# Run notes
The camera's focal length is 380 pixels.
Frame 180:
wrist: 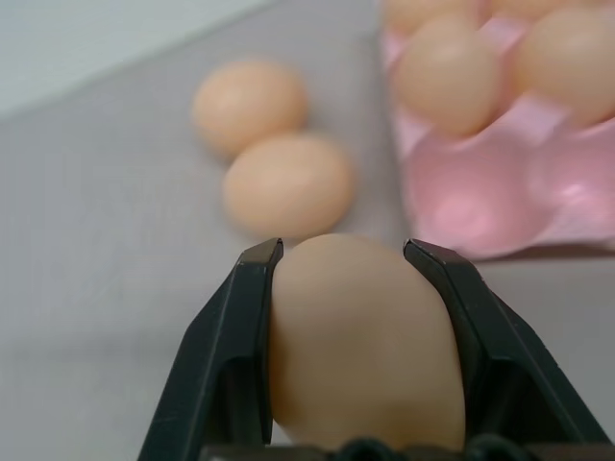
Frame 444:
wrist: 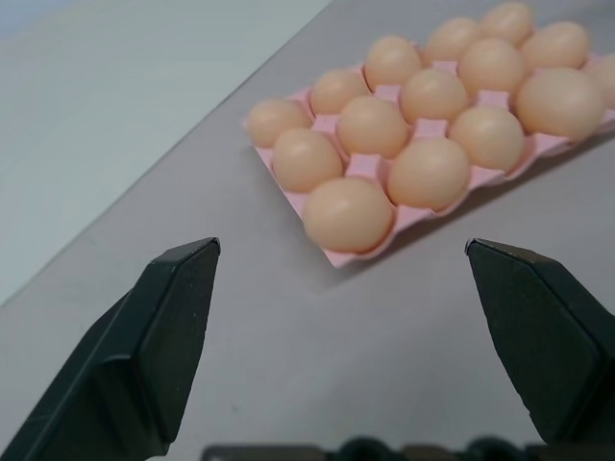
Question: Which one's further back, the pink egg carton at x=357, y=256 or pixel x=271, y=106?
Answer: Looking at the pink egg carton at x=357, y=256 and pixel x=271, y=106, the one further back is pixel x=271, y=106.

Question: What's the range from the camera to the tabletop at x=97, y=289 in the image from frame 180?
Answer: The camera depth at the tabletop at x=97, y=289 in the image from frame 180 is 14.2 cm.

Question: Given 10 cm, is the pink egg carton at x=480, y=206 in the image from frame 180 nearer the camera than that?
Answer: No

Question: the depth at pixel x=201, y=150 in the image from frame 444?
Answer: In camera coordinates, pixel x=201, y=150 in the image from frame 444 has a depth of 28.0 cm.

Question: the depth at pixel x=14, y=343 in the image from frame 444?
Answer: The camera's distance to pixel x=14, y=343 in the image from frame 444 comes out to 20.5 cm.

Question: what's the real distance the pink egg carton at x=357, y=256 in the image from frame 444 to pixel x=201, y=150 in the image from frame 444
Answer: A straight line from the pink egg carton at x=357, y=256 in the image from frame 444 to pixel x=201, y=150 in the image from frame 444 would be 15.9 cm long.

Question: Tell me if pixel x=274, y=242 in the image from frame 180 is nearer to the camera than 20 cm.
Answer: Yes

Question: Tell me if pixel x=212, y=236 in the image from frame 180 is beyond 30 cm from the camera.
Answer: No

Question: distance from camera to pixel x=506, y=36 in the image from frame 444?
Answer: From the lens, pixel x=506, y=36 in the image from frame 444 is about 26.0 cm away.

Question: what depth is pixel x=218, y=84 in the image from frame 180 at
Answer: The z-distance from the camera to pixel x=218, y=84 in the image from frame 180 is 14.7 cm.

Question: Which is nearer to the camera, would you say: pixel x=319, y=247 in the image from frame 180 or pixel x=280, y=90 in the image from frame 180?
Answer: Comparing pixel x=319, y=247 in the image from frame 180 and pixel x=280, y=90 in the image from frame 180, the smaller distance from the camera belongs to pixel x=319, y=247 in the image from frame 180.

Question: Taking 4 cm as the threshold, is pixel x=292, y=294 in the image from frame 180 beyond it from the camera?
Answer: Yes

